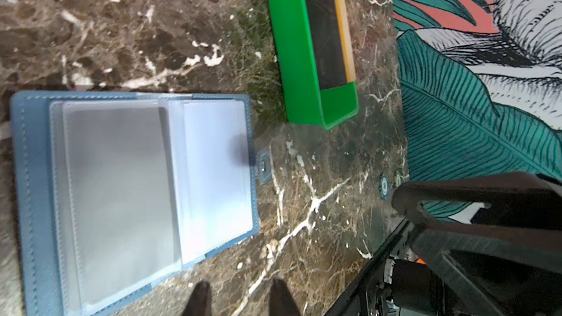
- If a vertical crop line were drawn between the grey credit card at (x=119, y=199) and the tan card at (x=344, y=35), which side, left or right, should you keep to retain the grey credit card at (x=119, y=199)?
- left
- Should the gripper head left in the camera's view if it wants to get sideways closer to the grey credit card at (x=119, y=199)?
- yes
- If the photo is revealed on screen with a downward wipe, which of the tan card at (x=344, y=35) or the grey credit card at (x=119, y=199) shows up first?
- the tan card
